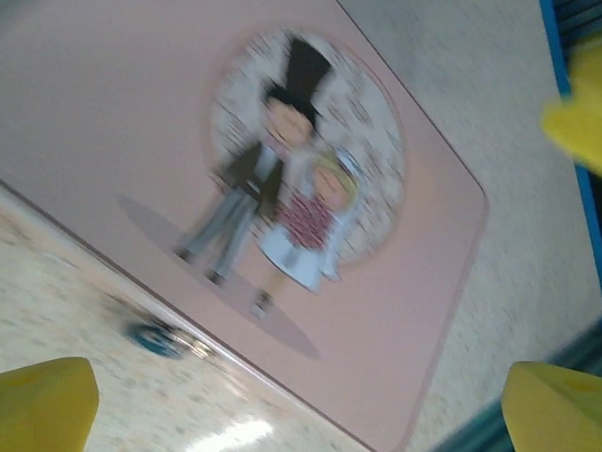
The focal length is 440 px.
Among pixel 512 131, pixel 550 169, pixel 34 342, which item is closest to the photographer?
pixel 34 342

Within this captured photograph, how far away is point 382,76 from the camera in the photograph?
237mm

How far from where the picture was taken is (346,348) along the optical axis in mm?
201

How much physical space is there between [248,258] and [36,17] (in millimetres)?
111

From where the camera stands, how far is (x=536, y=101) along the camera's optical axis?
1.757 ft

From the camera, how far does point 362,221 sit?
21.6 centimetres

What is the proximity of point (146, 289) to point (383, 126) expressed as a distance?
149 millimetres

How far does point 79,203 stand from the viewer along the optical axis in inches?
5.57

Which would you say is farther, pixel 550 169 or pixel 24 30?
pixel 550 169

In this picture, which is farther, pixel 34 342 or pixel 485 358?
pixel 485 358

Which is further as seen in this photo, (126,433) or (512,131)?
(512,131)

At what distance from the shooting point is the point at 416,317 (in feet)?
0.756

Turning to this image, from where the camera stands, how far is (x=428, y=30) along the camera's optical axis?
1.370 ft

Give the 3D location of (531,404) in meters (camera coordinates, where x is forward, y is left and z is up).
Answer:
(0.084, -0.044, -0.034)

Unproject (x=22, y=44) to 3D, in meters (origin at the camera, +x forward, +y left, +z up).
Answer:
(0.137, 0.090, 0.058)

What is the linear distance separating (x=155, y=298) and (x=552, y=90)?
0.594 meters

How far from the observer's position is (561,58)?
0.607 meters

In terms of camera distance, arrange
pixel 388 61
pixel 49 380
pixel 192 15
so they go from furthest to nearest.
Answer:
pixel 388 61 > pixel 192 15 > pixel 49 380

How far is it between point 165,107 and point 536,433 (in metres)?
0.150

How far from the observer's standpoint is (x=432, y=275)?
0.243 meters

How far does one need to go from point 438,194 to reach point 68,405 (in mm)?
218

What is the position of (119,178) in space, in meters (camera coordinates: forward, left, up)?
(0.150, 0.063, 0.016)

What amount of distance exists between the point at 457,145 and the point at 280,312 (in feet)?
1.023
